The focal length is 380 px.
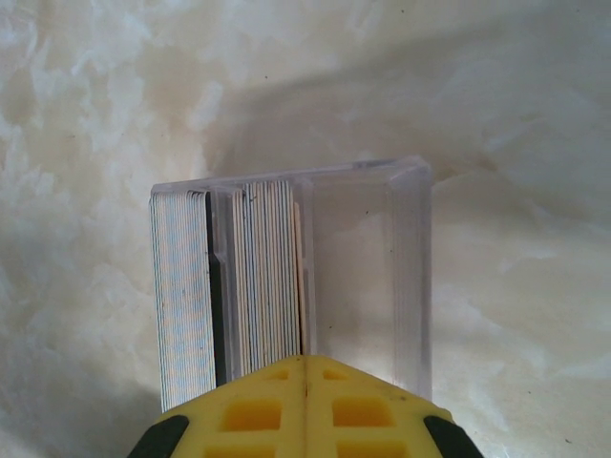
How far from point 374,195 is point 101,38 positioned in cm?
17.8

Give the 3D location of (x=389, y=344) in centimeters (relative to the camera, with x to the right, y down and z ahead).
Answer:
(3.4, 4.5, 15.1)

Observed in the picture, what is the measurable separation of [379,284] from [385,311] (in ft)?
0.036

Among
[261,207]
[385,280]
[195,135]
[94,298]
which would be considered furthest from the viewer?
[94,298]

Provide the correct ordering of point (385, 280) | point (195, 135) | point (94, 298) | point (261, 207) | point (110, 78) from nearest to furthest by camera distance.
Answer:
point (261, 207) → point (385, 280) → point (195, 135) → point (110, 78) → point (94, 298)

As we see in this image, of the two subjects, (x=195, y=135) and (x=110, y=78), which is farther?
(x=110, y=78)

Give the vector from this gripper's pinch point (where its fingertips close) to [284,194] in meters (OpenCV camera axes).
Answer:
(-0.007, -0.047, 0.019)

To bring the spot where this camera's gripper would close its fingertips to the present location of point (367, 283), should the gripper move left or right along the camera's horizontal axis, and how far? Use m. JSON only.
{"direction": "right", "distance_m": 0.024}

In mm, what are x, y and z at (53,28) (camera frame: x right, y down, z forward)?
(-150, -123, 222)

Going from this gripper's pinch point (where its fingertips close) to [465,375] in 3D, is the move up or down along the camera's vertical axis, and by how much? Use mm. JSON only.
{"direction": "down", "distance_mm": 18}

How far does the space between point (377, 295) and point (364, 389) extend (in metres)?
0.081

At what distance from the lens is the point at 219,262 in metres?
0.121

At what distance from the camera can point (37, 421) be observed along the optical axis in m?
0.261

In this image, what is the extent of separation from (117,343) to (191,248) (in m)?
0.135

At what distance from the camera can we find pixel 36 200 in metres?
0.242

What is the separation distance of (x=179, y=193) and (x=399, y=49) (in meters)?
0.097

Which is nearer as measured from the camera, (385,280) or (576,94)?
(576,94)

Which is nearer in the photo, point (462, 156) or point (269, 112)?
point (462, 156)

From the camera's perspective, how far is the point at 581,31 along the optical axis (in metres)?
0.117

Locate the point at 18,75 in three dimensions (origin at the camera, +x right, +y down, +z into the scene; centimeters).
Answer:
(-18.6, -10.2, 24.0)

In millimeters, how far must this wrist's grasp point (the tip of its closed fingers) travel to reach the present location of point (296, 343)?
21

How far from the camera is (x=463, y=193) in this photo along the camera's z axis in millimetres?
135

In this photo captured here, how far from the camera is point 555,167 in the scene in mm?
123

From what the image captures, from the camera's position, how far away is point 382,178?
14.7cm

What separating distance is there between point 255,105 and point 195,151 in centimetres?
4.0

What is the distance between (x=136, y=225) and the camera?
0.674 feet

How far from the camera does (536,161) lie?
125mm
